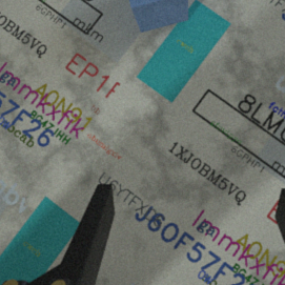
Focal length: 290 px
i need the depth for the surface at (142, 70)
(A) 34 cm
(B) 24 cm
B
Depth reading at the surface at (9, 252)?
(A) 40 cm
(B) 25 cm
B
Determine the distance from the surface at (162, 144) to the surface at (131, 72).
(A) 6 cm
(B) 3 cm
A
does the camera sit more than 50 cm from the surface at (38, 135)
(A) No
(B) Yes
A
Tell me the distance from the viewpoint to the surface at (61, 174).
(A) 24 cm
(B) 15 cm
A
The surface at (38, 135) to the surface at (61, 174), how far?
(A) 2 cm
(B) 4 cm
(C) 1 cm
B
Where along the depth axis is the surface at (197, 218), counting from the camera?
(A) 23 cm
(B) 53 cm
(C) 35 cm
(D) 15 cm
A
